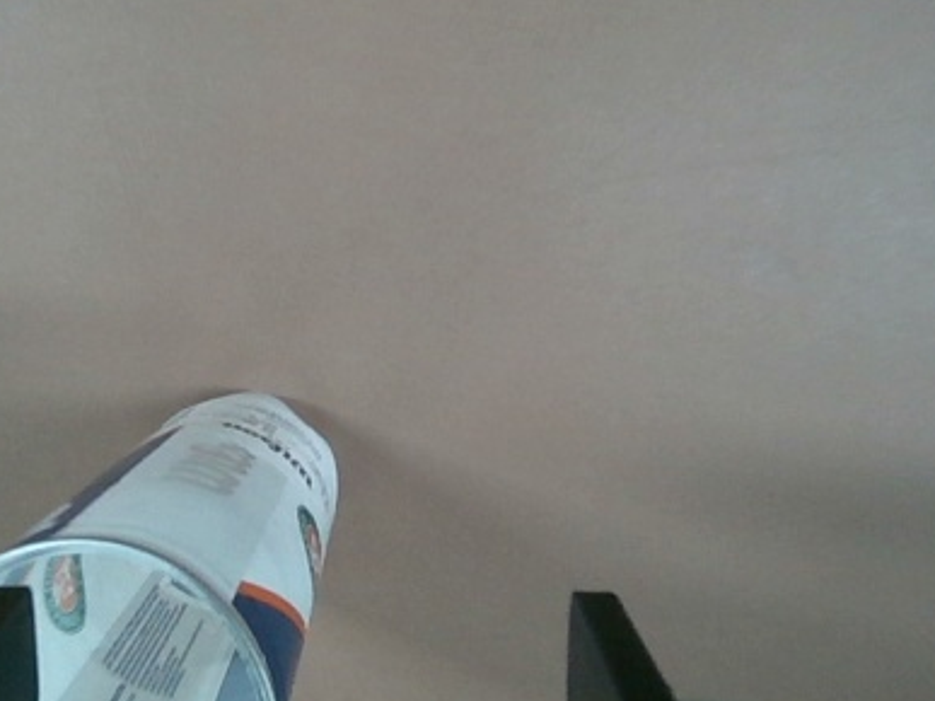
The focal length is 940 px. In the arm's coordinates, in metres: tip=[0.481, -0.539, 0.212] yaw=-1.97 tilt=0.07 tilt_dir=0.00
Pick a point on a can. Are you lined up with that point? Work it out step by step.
Can: pixel (172, 578)
Going straight down, the gripper lands at: (351, 435)
Gap right in the image ≈ -0.028 m
Gap up in the image ≈ 0.005 m, ignoring height (the point only appears below the landing spot because of the viewpoint)
Image right, in the arm's axes = (cos(yaw), sin(yaw)) = (cos(-1.97), sin(-1.97)) = (-0.389, -0.921)
Image up, in the arm's axes = (-sin(yaw), cos(yaw)) = (0.921, -0.389)
Move = gap right × image right + gap up × image up = -0.028 × (-0.389, -0.921) + 0.005 × (0.921, -0.389) = (0.015, 0.024) m
New position = tip + move = (0.481, -0.539) + (0.015, 0.024) = (0.496, -0.515) m
Distance to move = √(0.015² + 0.024²) = 0.028 m
Lined up (within 0.02 m)? 0.028 ≥ 0.02, so no
